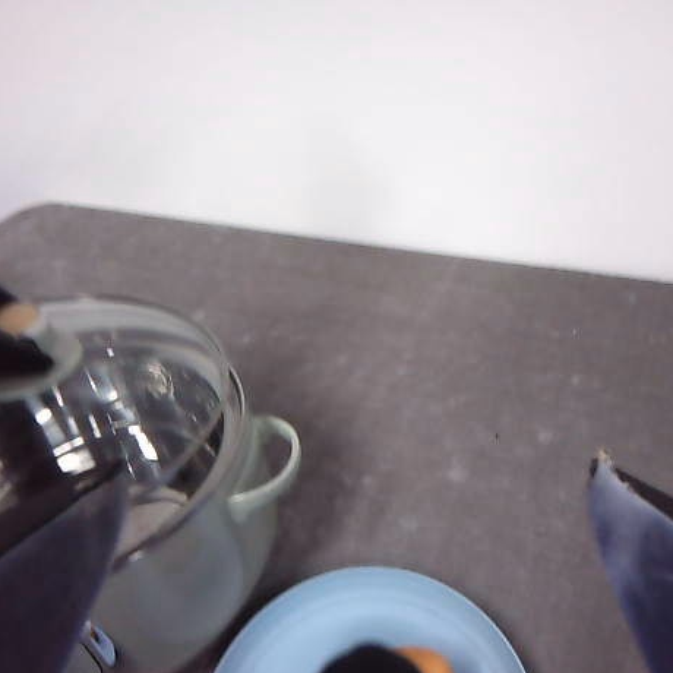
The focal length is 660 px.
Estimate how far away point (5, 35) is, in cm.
86.5
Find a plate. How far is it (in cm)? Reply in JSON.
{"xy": [337, 610], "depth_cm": 45.5}
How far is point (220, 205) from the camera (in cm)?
91.5
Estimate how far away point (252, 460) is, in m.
0.42
